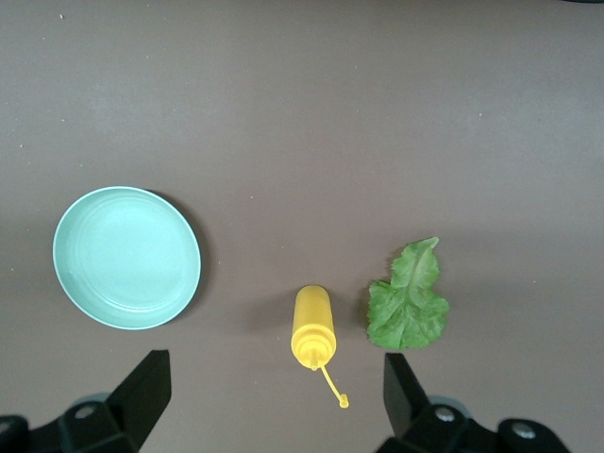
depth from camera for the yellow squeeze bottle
38.3 cm

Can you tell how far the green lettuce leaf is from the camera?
50.3 cm

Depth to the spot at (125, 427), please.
11.3 cm

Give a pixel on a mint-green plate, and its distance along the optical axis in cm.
(126, 256), 50.5 cm

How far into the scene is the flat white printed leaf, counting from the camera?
There isn't a flat white printed leaf in this view.

